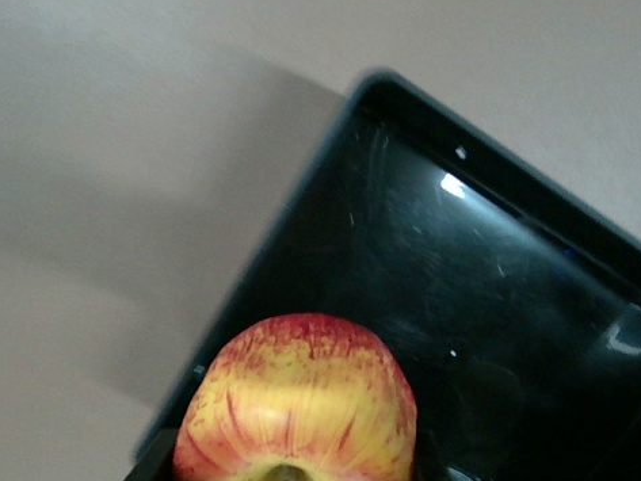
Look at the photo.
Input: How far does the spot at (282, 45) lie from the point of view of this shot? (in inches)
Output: 12.9
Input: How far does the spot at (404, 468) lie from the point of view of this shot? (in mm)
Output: 127
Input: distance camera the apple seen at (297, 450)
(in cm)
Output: 12.0
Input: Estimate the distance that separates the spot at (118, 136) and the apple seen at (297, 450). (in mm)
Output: 274
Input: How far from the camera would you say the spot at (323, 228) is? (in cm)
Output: 34.8
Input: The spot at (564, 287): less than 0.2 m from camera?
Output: No.
